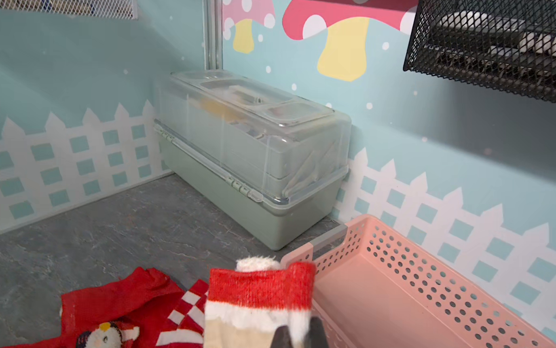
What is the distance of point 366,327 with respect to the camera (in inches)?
15.07

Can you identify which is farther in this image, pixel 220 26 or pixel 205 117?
pixel 220 26

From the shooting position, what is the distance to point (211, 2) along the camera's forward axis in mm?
685

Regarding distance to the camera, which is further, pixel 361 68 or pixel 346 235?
pixel 361 68

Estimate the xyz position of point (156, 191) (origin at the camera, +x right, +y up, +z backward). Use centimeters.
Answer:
(-27.2, -3.9, -62.8)

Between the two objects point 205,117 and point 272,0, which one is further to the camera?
point 272,0

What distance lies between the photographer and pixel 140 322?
35.8 centimetres

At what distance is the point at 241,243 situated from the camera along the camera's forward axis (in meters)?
0.511

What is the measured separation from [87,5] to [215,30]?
13.56 inches

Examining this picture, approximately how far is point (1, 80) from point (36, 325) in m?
0.376

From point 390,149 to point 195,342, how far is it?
441 mm

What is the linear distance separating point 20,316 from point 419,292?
57.5cm

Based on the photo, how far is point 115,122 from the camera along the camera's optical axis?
635 mm

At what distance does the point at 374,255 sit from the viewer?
48.7 cm

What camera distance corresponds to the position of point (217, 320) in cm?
12.9

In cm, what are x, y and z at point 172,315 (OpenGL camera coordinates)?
(-14.1, -17.7, -36.2)

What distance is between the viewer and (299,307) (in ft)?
0.314

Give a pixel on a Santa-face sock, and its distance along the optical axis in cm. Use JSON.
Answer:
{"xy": [247, 324], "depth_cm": 11.8}
